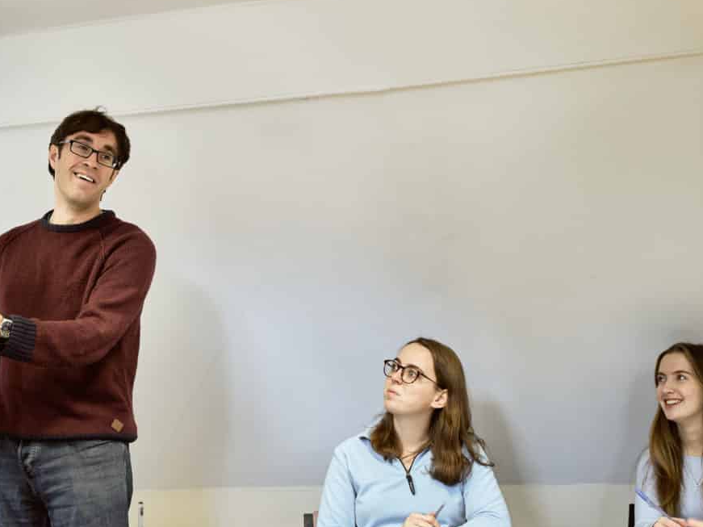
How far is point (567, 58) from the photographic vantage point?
3.27m

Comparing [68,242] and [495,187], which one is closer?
[68,242]

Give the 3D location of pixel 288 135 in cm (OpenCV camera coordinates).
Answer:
(-22, -45, 345)

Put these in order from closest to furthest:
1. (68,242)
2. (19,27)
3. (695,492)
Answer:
1. (68,242)
2. (695,492)
3. (19,27)

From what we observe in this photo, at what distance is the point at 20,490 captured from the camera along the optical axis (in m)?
2.24

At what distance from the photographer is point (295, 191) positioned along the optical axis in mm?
3497

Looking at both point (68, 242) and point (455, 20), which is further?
point (455, 20)

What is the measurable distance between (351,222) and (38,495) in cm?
160

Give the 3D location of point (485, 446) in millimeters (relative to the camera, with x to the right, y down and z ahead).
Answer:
(433, 594, 3184)

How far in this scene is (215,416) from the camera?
11.9 feet

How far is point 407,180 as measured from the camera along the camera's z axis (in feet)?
11.2

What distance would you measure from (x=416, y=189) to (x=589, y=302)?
700 mm

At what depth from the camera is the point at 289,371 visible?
3.59m

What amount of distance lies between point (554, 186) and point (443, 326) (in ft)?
1.99

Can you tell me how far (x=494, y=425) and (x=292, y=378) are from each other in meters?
0.74

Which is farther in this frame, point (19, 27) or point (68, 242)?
point (19, 27)

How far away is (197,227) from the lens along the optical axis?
3581 millimetres

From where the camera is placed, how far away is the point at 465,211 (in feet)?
11.2

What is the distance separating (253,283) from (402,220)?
59 centimetres

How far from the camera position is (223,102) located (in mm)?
3476

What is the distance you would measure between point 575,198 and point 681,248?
1.24 ft

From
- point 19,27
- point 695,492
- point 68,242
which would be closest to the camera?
point 68,242

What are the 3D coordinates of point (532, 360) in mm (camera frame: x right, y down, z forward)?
(623, 336, 3422)
